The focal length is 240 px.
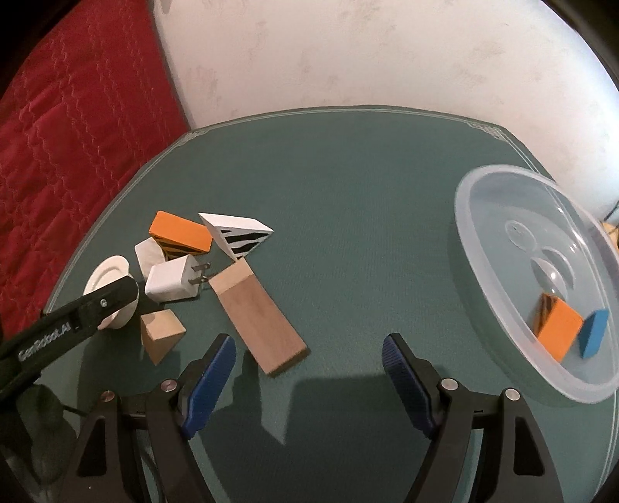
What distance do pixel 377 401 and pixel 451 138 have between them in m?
0.35

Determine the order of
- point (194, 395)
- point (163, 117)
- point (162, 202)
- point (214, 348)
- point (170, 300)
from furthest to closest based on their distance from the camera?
point (163, 117) → point (162, 202) → point (170, 300) → point (214, 348) → point (194, 395)

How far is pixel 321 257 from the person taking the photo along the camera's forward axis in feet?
0.56

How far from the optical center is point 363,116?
0.34 metres

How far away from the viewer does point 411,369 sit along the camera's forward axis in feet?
0.26

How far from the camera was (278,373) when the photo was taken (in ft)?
0.41

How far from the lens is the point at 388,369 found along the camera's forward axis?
99 millimetres

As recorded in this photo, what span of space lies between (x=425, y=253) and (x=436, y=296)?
36 mm

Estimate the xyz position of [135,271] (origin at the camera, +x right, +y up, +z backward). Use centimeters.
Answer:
(-18.3, 0.0, -19.8)

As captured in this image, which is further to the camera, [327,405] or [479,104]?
[479,104]

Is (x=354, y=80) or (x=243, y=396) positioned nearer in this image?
(x=243, y=396)

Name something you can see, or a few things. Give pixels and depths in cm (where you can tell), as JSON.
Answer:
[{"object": "zebra-striped wedge", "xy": [242, 236], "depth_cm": 17.0}, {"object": "green mat", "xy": [348, 174], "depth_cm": 22.9}, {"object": "white charger plug", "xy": [172, 284], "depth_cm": 14.9}, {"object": "orange block", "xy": [559, 335]}, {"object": "light wooden wedge", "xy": [159, 339], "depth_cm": 13.1}, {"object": "blue wedge", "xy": [594, 337]}]

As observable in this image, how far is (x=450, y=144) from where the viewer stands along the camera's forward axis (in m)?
0.25

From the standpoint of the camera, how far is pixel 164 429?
0.154 ft

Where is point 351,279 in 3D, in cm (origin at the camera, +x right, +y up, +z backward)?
(2.6, -0.5, -15.4)

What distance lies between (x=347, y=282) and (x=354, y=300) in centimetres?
1.4

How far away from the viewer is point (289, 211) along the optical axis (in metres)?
0.21
